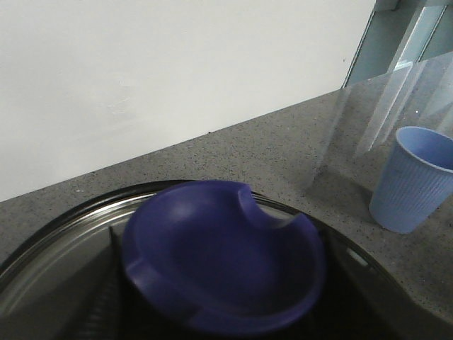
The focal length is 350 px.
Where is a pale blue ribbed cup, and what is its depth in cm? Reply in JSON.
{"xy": [415, 182], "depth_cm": 35.5}
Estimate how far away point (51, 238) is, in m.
0.163
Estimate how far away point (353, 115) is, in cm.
61.8
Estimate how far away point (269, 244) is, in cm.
11.1
